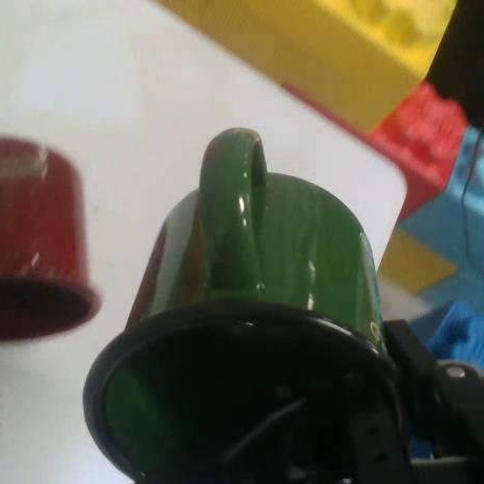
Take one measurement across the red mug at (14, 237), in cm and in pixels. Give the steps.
Real span ≈ 11.5 cm
Endpoints: (14, 139), (14, 338)
Span in pixels = 338 - 139 = 199 px
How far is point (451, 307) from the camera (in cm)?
98.8
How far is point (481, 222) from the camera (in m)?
1.029
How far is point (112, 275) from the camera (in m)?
0.453
